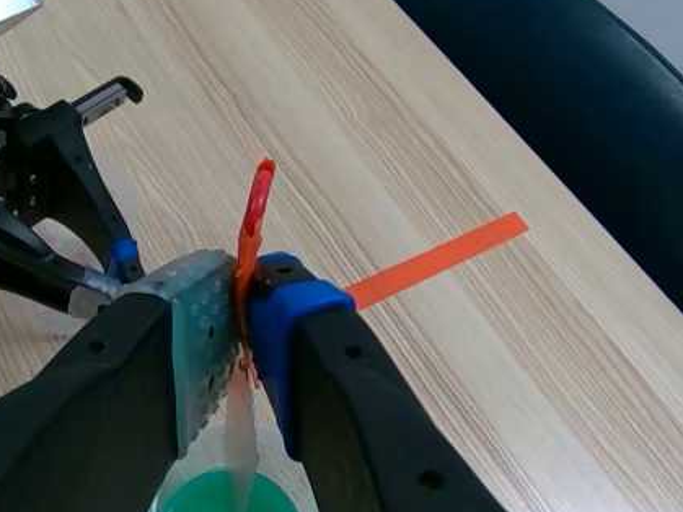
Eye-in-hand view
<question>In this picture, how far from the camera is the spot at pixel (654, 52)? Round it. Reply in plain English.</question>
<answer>In camera coordinates, the spot at pixel (654, 52) has a depth of 0.55 metres.</answer>
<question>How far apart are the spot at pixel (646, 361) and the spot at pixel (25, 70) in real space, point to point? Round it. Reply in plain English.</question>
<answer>The spot at pixel (646, 361) and the spot at pixel (25, 70) sit about 0.53 metres from each other.</answer>
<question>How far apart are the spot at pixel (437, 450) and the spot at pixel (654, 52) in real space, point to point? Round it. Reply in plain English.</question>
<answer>Measured in 3D, the distance from the spot at pixel (437, 450) to the spot at pixel (654, 52) is 0.58 metres.</answer>
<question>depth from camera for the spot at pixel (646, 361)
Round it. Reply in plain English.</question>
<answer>The distance from the camera to the spot at pixel (646, 361) is 0.47 metres.</answer>
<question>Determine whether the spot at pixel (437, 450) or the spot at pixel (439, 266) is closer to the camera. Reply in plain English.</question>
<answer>Of the spot at pixel (439, 266) and the spot at pixel (437, 450), the one nearer the lens is the spot at pixel (437, 450).</answer>
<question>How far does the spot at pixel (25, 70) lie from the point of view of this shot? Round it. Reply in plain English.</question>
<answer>The spot at pixel (25, 70) lies at roughly 0.50 metres from the camera.</answer>
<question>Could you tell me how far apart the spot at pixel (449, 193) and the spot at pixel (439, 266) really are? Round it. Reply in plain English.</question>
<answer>A straight line from the spot at pixel (449, 193) to the spot at pixel (439, 266) would be 0.07 metres long.</answer>
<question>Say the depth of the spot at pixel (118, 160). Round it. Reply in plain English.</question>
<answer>From the lens, the spot at pixel (118, 160) is about 0.47 metres away.</answer>
